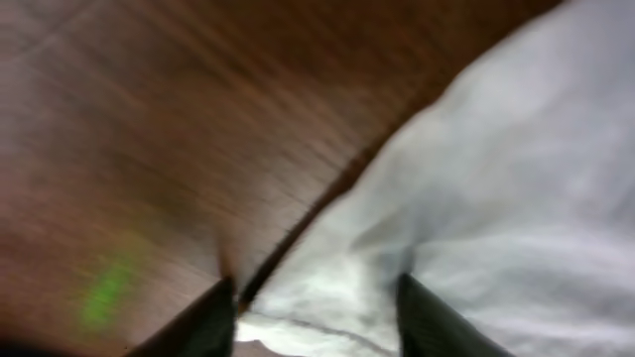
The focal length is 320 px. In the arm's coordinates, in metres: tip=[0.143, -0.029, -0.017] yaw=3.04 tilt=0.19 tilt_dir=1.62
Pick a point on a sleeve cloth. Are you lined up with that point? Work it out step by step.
Sleeve cloth: at (327, 298)
Spot straight below the gripper: (312, 292)
Gap right in the picture ≈ 0.004 m
Gap up in the picture ≈ -0.004 m
Picture right, in the arm's axes = (cos(yaw), sin(yaw)) = (cos(3.04), sin(3.04)) = (-0.995, 0.101)
Picture up, in the arm's axes = (-sin(yaw), cos(yaw)) = (-0.101, -0.995)
Move = gap right * picture right + gap up * picture up = 0.004 * (-0.995, 0.101) + (-0.004) * (-0.101, -0.995) = (-0.004, 0.004) m
New position = tip + move = (0.143, -0.029) + (-0.004, 0.004) = (0.139, -0.025) m
Length of the move = sqrt((-0.004)^2 + 0.004^2) = 0.006 m
Lined up (within 0.02 m)? 0.006 < 0.02, so yes
